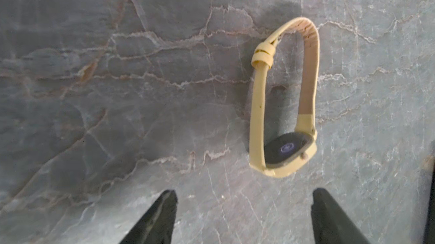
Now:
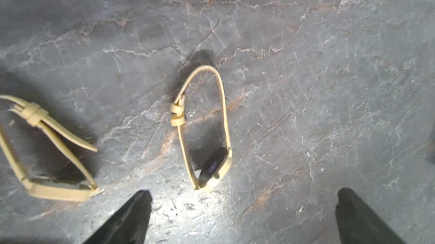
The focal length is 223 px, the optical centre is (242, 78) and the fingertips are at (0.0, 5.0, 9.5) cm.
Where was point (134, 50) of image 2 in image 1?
out of view
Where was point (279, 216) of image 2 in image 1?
out of view
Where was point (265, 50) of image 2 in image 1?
[197, 158]
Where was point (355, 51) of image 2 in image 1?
[332, 145]
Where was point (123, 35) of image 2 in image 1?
out of view
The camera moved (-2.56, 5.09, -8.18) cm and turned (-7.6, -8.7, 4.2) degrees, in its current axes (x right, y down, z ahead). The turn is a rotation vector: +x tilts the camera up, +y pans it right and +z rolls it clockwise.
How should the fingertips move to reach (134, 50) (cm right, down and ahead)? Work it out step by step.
In image 1: out of view, so can't triangulate
Depth by eye: about 17.0 cm
Right of the camera: about -8.3 cm
Down from the camera: about -2.0 cm
From the fingertips = (right, down, depth) - fingertips = (-8.3, -2.0, 17.0) - (0.0, 5.0, 9.5) = (-8.3, -7.0, 7.5) cm
Would the fingertips close on that exact spot? no
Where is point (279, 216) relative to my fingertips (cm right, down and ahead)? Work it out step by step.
In image 1: out of view, so can't triangulate
Depth by eye: about 24.2 cm
Right of the camera: about 3.9 cm
Down from the camera: about 14.1 cm
From the fingertips = (right, down, depth) - fingertips = (3.9, 14.1, 24.2) - (0.0, 5.0, 9.5) = (3.9, 9.1, 14.7) cm
Would the fingertips close on that exact spot? no
